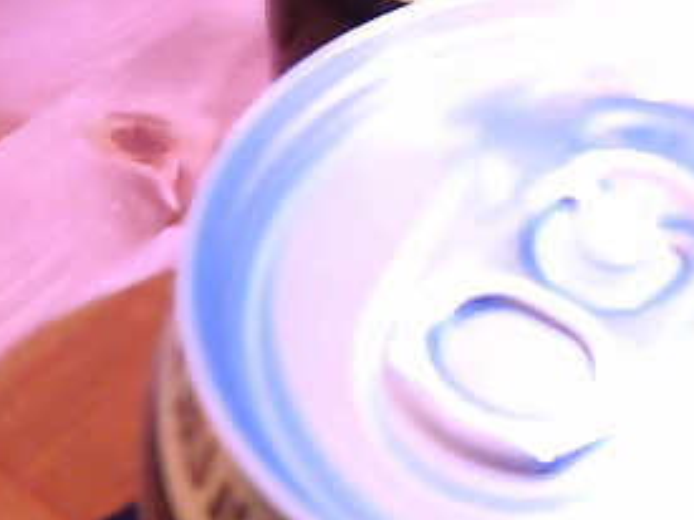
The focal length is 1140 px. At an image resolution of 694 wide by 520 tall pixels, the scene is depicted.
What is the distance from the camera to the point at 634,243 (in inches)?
3.32

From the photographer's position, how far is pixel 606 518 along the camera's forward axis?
7.2 cm

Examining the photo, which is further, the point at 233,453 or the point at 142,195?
the point at 142,195

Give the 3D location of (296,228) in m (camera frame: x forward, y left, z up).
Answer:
(0.088, 0.004, 0.002)

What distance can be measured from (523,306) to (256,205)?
21 millimetres

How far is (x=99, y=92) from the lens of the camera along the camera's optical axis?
0.944 feet

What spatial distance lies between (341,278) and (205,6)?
23.4 cm

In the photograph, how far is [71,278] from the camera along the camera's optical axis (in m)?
0.255

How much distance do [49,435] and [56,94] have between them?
9.2 centimetres

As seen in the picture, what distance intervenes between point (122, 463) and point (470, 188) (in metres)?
0.153

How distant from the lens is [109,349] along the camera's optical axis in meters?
0.244

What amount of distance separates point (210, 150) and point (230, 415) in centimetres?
20.5

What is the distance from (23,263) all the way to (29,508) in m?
0.057

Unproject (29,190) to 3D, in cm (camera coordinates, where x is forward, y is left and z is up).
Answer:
(26.9, 7.0, 1.6)

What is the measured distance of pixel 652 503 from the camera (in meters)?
0.073

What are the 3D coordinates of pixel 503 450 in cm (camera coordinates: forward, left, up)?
(7.5, -1.0, -1.3)

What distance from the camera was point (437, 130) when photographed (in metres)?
0.093

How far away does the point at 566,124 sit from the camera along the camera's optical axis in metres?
0.089

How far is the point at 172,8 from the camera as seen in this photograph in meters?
0.306
